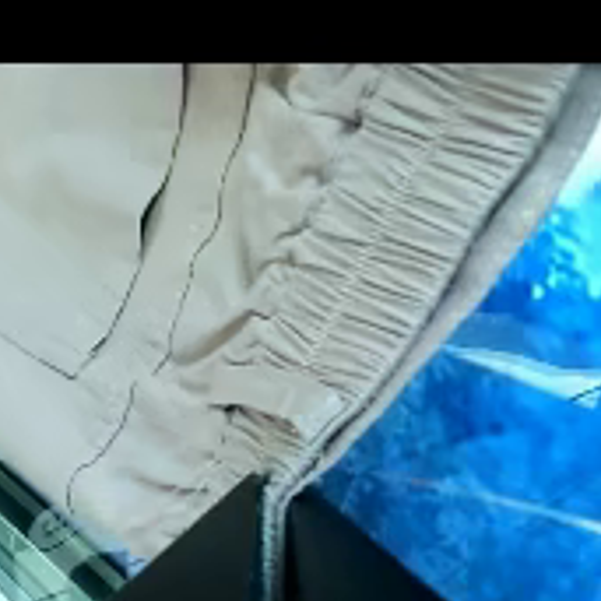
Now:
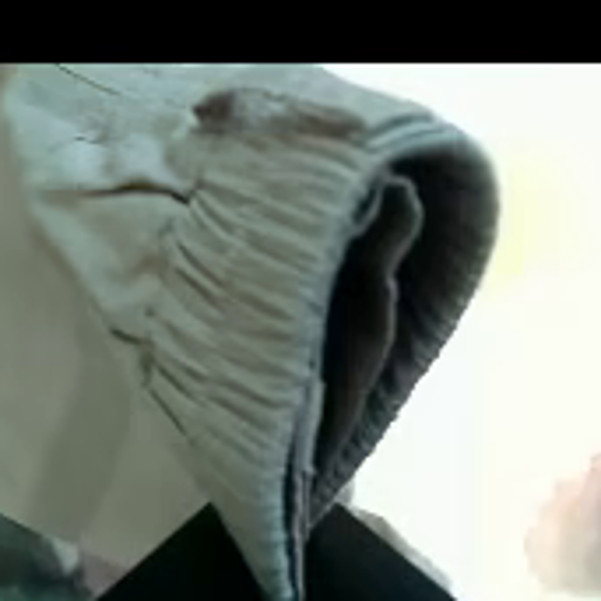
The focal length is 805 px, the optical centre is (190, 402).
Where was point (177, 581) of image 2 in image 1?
on the gripper
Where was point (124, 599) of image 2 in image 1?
on the gripper
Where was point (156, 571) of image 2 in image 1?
on the gripper
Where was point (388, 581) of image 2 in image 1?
on the gripper
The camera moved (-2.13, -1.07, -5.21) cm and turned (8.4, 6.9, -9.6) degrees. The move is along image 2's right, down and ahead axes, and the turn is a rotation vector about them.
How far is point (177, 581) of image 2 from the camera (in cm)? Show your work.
Same point in image 1: it moves with the camera, so can't triangulate
Depth: about 11.6 cm
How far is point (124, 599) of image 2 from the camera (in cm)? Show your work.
Same point in image 1: it moves with the camera, so can't triangulate
Depth: about 11.1 cm
